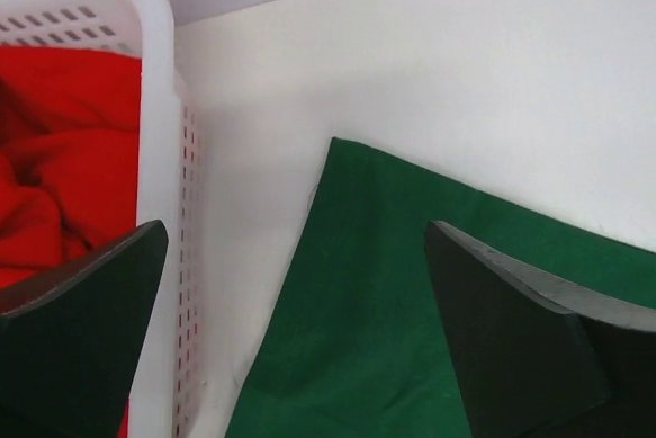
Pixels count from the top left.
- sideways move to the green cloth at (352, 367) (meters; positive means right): 0.030
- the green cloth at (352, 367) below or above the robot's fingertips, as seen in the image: below
